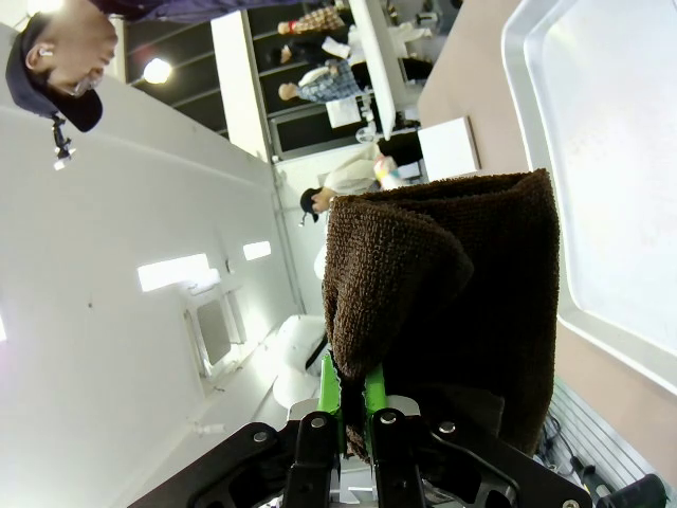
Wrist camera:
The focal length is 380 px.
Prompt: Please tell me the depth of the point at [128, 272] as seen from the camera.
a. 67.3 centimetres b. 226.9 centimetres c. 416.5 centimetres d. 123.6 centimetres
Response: b

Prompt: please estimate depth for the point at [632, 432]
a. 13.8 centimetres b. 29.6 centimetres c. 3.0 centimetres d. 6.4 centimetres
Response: b

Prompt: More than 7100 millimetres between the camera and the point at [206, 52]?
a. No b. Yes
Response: a

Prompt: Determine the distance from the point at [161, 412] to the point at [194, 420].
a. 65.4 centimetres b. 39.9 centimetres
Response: b

